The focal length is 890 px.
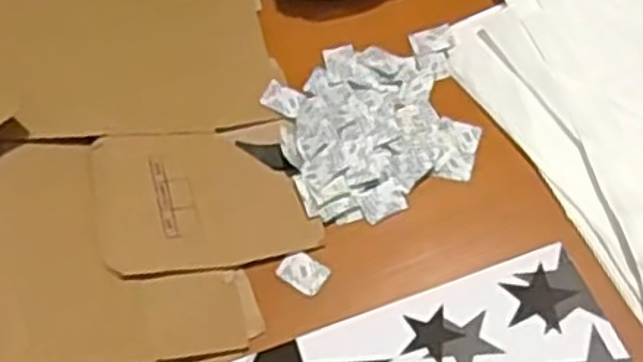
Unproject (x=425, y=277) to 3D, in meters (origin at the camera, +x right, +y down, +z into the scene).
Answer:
(0.089, 0.082, 0.758)

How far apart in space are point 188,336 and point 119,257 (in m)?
0.088

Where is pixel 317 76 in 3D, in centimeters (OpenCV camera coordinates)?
(-0.4, -10.1, 85.4)

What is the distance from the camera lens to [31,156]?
0.760m

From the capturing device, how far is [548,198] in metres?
0.768

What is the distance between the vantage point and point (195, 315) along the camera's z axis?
29.07 inches

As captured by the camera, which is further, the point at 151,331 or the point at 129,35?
the point at 129,35

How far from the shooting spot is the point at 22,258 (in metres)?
0.718

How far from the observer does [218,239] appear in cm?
77.0

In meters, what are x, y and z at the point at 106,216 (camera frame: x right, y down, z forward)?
(-0.182, 0.029, 0.758)

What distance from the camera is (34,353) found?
2.223ft

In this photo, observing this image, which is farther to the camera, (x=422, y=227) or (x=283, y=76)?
(x=283, y=76)

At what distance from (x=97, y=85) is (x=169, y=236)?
16.3 cm

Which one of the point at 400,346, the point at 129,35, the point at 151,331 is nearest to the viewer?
the point at 400,346

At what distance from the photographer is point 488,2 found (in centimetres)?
85.5

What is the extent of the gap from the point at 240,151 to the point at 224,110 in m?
0.049

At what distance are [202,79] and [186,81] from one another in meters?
0.015

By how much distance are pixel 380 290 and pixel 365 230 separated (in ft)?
0.184

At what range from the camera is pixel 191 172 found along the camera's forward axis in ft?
2.613

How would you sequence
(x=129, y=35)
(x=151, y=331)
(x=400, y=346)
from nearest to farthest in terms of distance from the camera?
(x=400, y=346), (x=151, y=331), (x=129, y=35)

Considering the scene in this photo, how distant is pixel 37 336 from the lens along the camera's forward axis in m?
0.689

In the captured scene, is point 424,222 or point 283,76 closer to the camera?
point 424,222

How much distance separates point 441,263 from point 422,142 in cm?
11.3
